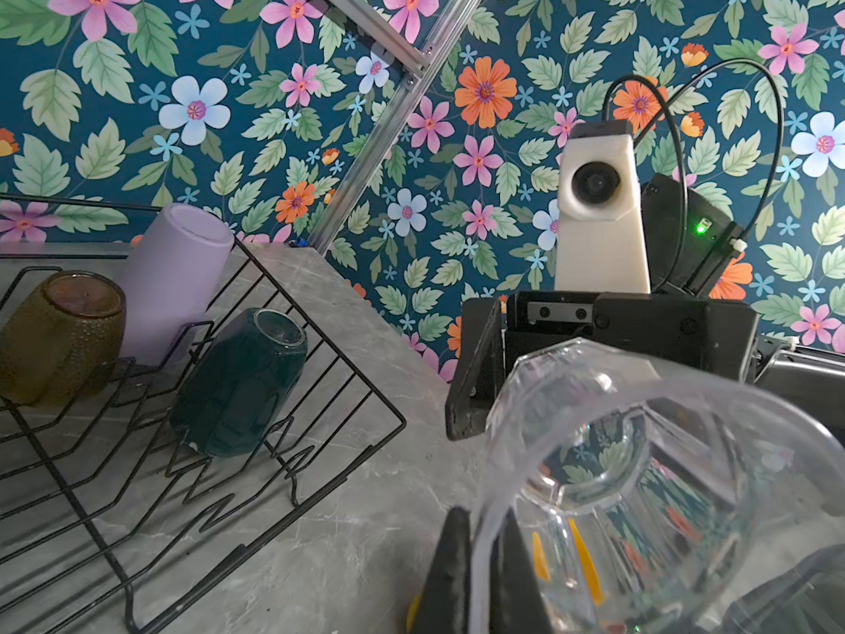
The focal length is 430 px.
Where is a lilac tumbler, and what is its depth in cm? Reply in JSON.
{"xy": [174, 263], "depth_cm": 37.7}
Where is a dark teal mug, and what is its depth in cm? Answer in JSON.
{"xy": [238, 386], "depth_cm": 36.6}
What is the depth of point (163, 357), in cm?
41.2
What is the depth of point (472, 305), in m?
0.227
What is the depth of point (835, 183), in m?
0.656
